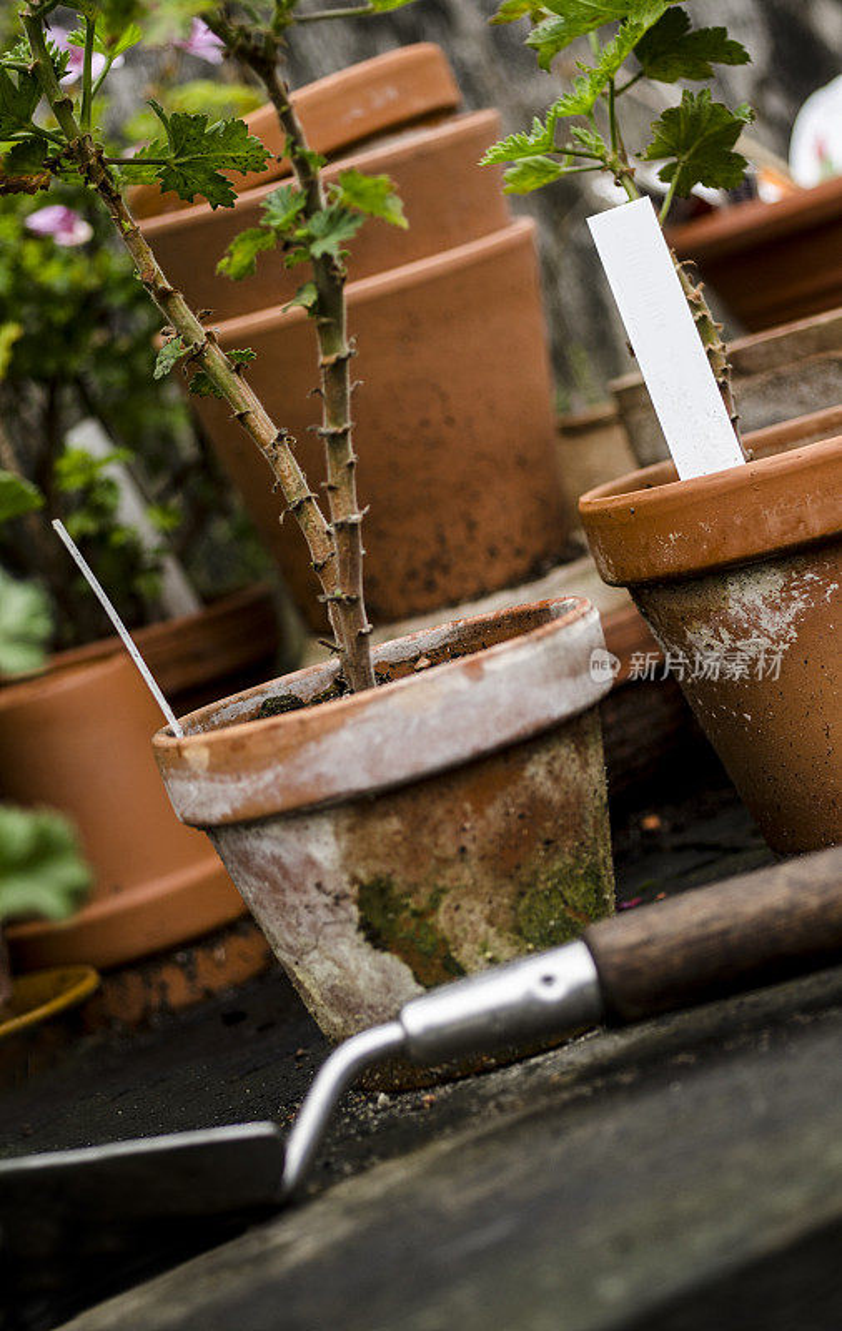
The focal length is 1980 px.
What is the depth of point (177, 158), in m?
0.608
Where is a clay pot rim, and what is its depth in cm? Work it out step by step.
Location: (386, 717)
Edges: (167, 787), (603, 644)
Span in the image = √((603 − 167)² + (787 − 644)²) = 459 px
True span ≈ 13.1 cm
Depth = focal length × true span / span in the image = 1980 × 13.1 / 459 = 56.5 cm
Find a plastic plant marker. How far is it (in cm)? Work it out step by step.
Location: (664, 338)
Edges: (618, 208), (711, 471)
Span in the image = √((711 − 618)² + (471 − 208)²) = 279 px
True span ≈ 8.9 cm
Depth = focal length × true span / span in the image = 1980 × 8.9 / 279 = 63.2 cm
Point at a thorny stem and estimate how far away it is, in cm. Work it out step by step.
Location: (330, 371)
Edges: (270, 42), (370, 686)
Span in the image = √((370 − 270)² + (686 − 42)²) = 652 px
True span ≈ 19.2 cm
Depth = focal length × true span / span in the image = 1980 × 19.2 / 652 = 58.3 cm
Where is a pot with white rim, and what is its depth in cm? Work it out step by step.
Location: (410, 807)
Edges: (237, 884), (596, 724)
Span in the image = √((596 − 237)² + (884 − 724)²) = 393 px
True span ≈ 11.5 cm
Depth = focal length × true span / span in the image = 1980 × 11.5 / 393 = 57.9 cm
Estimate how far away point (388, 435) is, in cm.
79.1
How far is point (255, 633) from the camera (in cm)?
89.0
